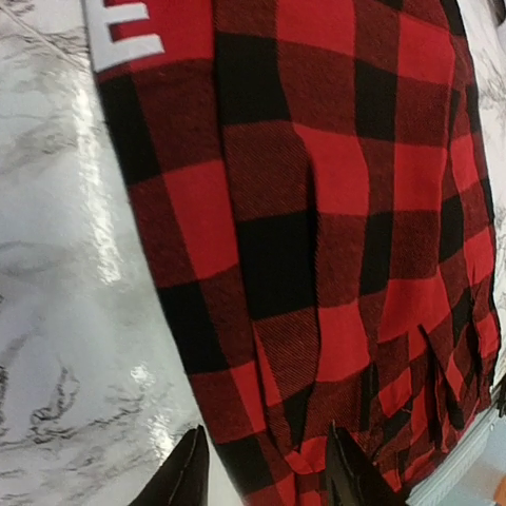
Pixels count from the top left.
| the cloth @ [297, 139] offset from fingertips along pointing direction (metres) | 0.075 |
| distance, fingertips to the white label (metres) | 0.134 |
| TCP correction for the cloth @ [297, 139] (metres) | 0.012 right / 0.075 up |
